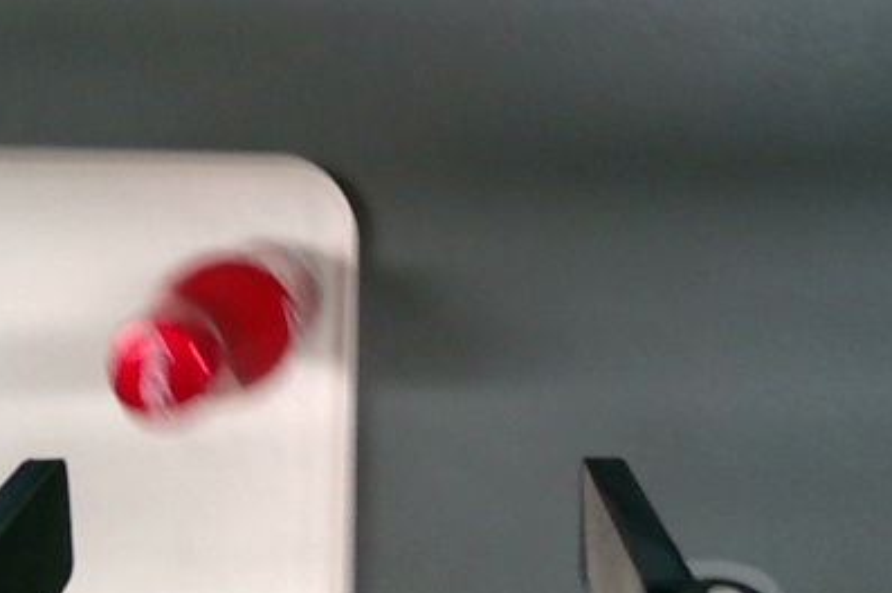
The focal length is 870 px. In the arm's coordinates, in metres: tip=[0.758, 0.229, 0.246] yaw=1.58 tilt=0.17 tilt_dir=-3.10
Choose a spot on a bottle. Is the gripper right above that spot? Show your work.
Bottle: at (203, 335)
Going straight down, the gripper lands at: (356, 316)
Offset right in the image ≈ -0.049 m
Offset up in the image ≈ 0.006 m (measured parallel to the ground, though from here the point appears below the landing spot)
Image right, in the arm's axes = (cos(yaw), sin(yaw)) = (cos(1.58), sin(1.58)) = (-0.009, 1.000)
Image up, in the arm's axes = (-sin(yaw), cos(yaw)) = (-1.000, -0.009)
Move = offset right * image right + offset up * image up = -0.049 * (-0.009, 1.000) + 0.006 * (-1.000, -0.009) = (-0.006, -0.049) m
Target = tip + move = (0.758, 0.229) + (-0.006, -0.049) = (0.752, 0.180) m
Distance to move = sqrt((-0.006)^2 + (-0.049)^2) = 0.049 m
Lined up (within 0.02 m)? 0.049 >= 0.02, so no
